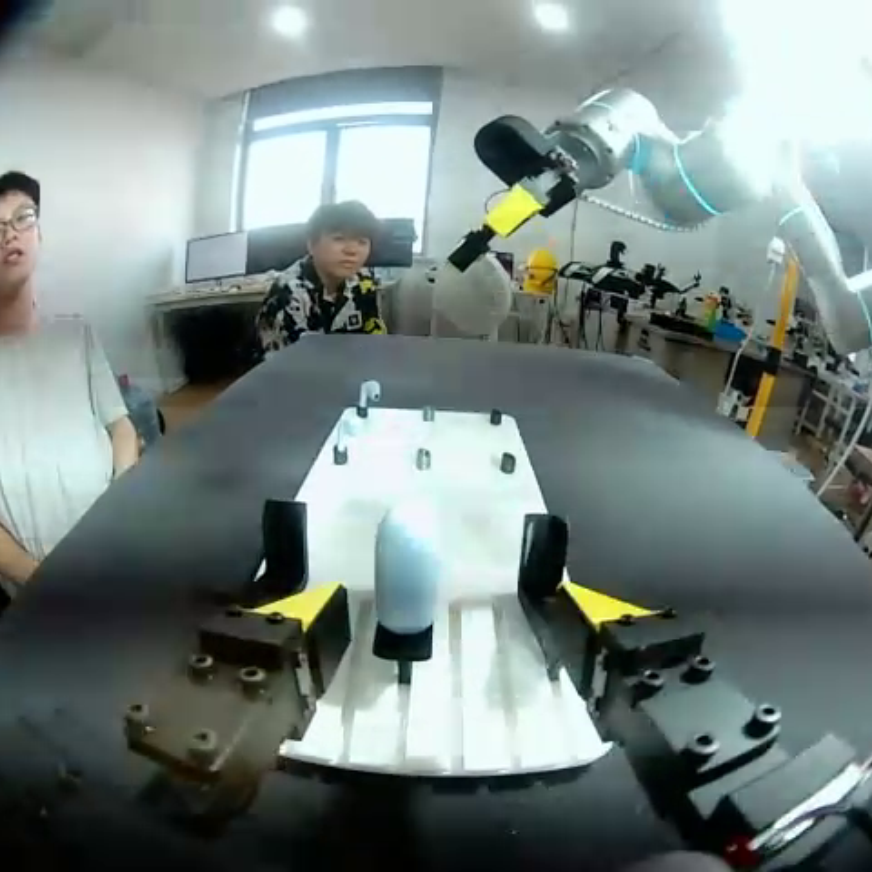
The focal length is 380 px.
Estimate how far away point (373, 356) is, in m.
0.550
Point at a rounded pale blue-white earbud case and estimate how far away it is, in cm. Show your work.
Location: (406, 569)
Opposite edges: (375, 565), (440, 565)
Apparent size = 440 - 375 = 65 px
True size: about 2.2 cm
Depth = focal length * true size / apparent size = 380 * 2.2 / 65 = 12.9 cm
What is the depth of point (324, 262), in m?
0.952
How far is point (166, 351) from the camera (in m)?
2.143
